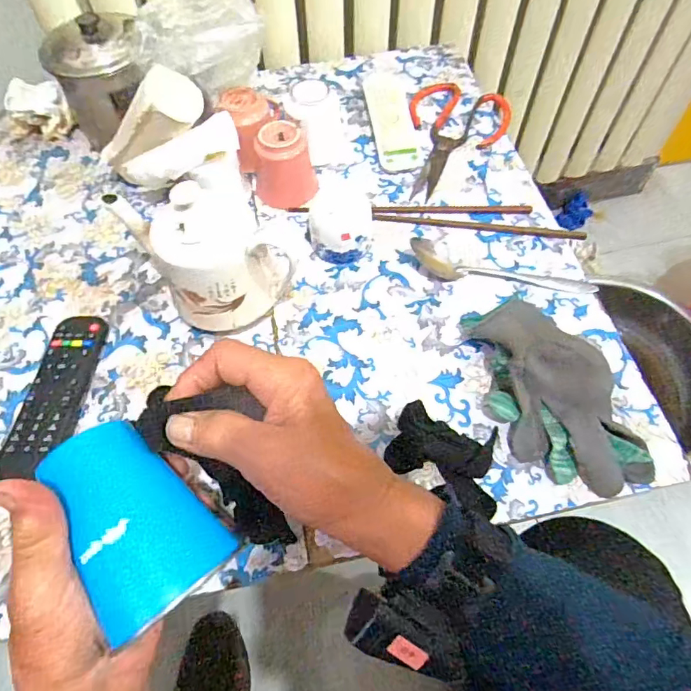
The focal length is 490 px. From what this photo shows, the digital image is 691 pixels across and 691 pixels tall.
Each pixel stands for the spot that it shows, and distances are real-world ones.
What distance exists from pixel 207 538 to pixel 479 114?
54.6 cm

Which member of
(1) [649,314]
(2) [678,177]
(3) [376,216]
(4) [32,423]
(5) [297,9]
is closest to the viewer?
(4) [32,423]

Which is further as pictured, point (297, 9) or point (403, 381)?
point (297, 9)

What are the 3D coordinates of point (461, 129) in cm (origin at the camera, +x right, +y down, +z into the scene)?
(13.4, -25.0, 56.6)

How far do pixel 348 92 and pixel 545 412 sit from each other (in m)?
0.462

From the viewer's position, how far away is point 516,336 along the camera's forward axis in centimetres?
39.2

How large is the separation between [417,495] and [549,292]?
0.865ft

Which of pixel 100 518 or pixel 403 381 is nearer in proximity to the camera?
pixel 100 518

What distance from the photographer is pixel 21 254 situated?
50.0cm

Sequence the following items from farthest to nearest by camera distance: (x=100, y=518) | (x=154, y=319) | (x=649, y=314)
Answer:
(x=649, y=314) > (x=154, y=319) > (x=100, y=518)

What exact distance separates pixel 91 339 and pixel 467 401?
13.00 inches

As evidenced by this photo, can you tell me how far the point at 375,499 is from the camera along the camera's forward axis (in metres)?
0.277

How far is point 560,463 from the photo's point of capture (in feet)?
1.212

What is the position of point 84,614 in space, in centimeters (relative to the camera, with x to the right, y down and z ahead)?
(-13.2, 13.7, 24.9)

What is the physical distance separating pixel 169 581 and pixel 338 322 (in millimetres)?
251

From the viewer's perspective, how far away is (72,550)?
249 millimetres

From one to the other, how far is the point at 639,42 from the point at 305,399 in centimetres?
86.6

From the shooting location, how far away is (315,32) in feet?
2.149

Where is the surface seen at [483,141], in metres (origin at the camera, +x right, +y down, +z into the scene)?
(0.157, -0.232, 0.556)

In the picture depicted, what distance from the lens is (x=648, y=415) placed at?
1.307 ft

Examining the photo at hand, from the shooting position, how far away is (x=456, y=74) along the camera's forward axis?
0.626 meters

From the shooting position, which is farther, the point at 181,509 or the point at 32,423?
the point at 32,423

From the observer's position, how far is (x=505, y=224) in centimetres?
49.8
